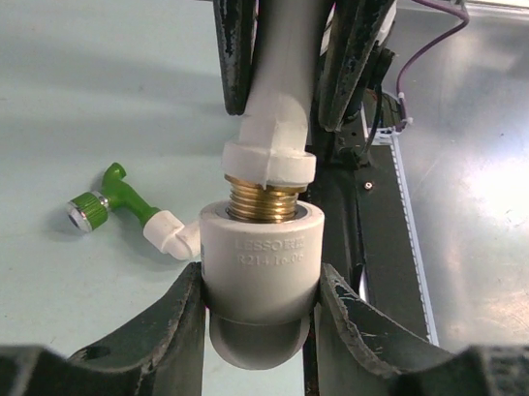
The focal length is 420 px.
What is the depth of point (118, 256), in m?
0.45
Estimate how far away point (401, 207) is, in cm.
51.3
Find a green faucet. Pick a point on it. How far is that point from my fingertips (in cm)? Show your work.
Where the fingertips would meet: pixel (266, 270), depth ≈ 14.9 cm
Green faucet: pixel (91, 205), depth ≈ 43.4 cm
Forward = object depth - fingertip depth = 43.4 - 14.9 = 28.5 cm
Right of the fingertips ≈ -18.8 cm
Down from the fingertips ≈ -3.4 cm
Straight-line distance = √(forward² + right² + down²) = √(28.5² + (-18.8)² + (-3.4)²) = 34.3 cm
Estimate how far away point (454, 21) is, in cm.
72.5
